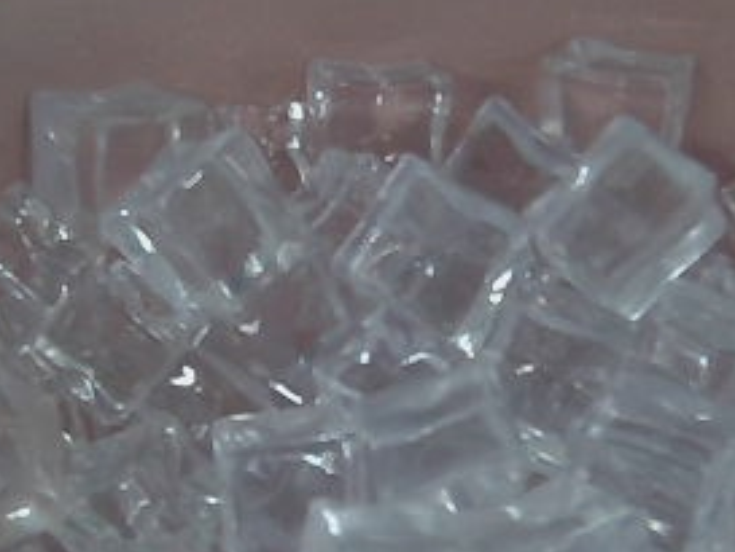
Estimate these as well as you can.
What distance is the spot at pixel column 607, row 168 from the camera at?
Approximately 0.217 m
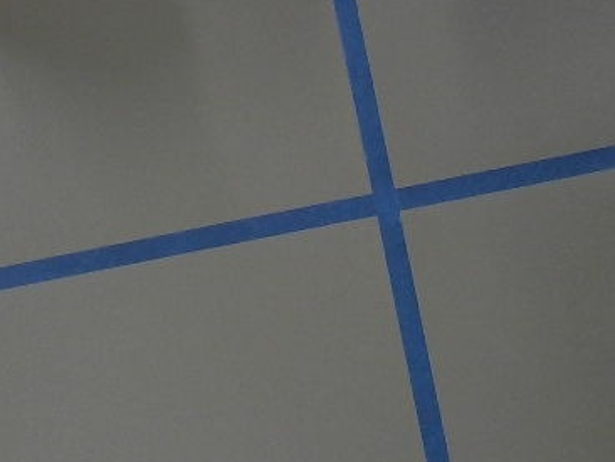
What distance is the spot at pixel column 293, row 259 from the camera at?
Approximately 0.340 m
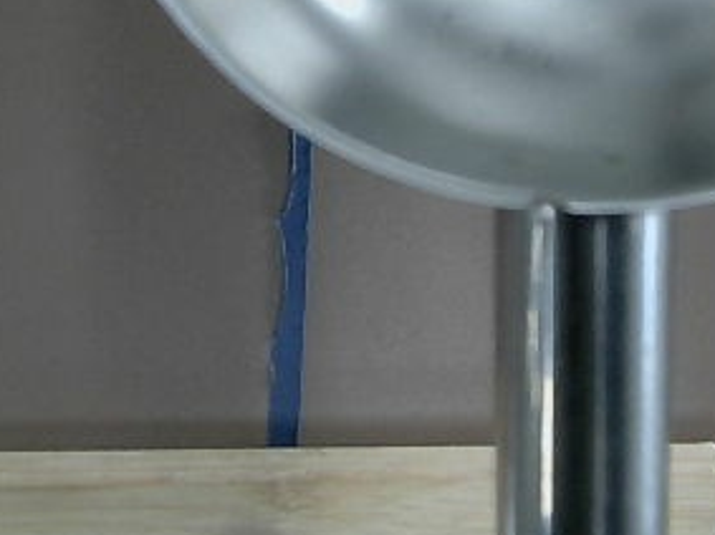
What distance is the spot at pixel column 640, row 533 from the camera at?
Approximately 0.116 m
